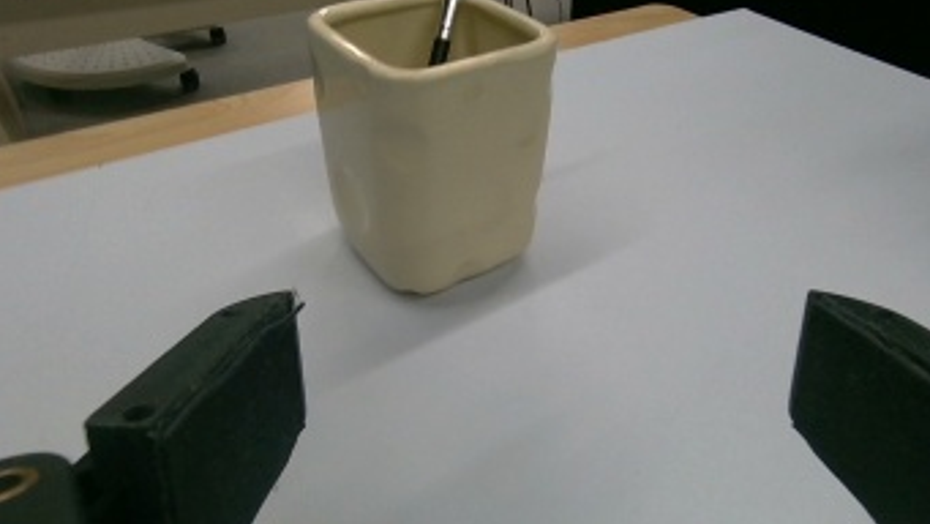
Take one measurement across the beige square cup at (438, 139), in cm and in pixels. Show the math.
Real size ≈ 9.5 cm
Edge pixels: (326, 154), (545, 125)
Apparent size = sqrt((545 - 326)^2 + (154 - 125)^2) = 221 px
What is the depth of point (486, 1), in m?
0.26
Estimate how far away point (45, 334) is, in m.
0.25
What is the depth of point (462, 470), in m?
0.21
